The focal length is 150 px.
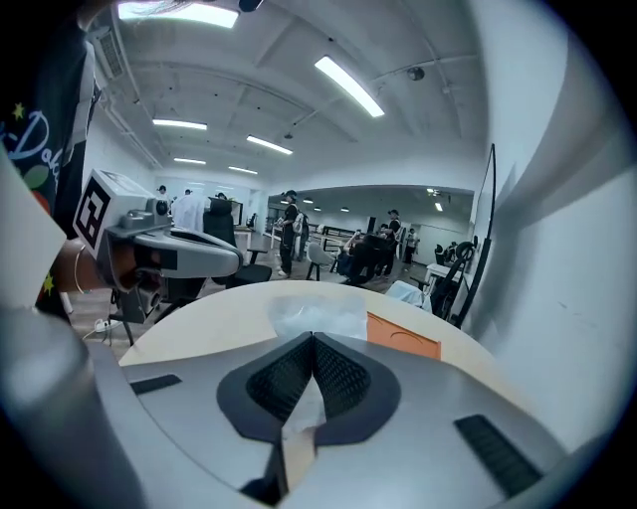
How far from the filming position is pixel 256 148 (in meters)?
4.396

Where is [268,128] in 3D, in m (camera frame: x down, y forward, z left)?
(-3.509, 3.246, 1.309)

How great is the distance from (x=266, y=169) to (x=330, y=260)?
538.9 centimetres

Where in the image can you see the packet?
[314,318]

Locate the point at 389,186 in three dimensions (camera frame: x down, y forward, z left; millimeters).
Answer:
(-1505, 2823, -1552)

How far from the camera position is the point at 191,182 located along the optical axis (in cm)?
438.6

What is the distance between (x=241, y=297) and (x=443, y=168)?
3370 millimetres

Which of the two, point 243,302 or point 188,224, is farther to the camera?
point 188,224

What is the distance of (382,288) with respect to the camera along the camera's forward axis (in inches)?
116.29

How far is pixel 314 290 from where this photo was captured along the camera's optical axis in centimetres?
68.6

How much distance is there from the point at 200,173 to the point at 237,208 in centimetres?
420.0

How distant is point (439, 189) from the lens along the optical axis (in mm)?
2153

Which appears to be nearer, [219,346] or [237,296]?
[219,346]

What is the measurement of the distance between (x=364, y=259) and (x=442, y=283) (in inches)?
42.44

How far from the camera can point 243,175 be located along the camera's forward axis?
201.19 inches

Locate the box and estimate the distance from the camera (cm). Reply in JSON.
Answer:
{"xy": [403, 335], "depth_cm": 30.0}

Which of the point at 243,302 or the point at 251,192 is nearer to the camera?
the point at 243,302

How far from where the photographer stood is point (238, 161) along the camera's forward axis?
487.3 cm

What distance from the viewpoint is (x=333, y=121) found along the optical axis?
2.562 meters
